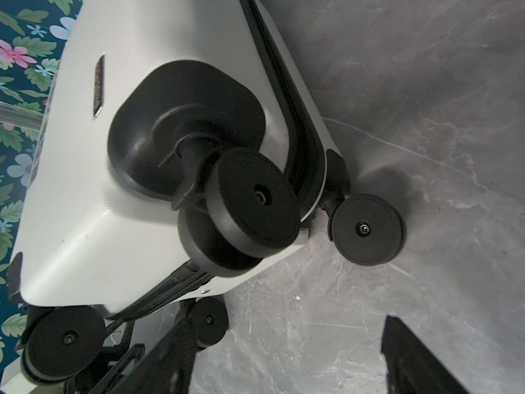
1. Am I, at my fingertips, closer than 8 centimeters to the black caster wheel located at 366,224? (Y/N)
N
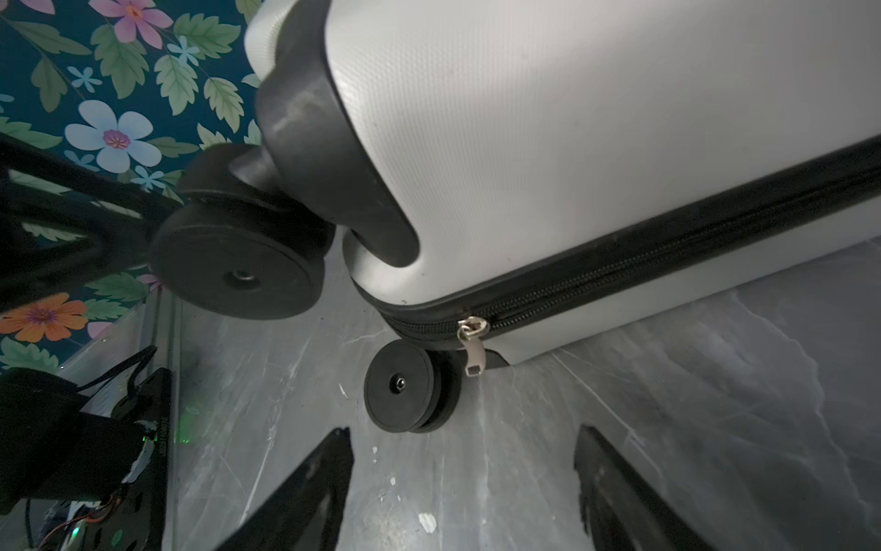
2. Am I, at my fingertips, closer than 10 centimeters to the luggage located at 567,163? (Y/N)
Y
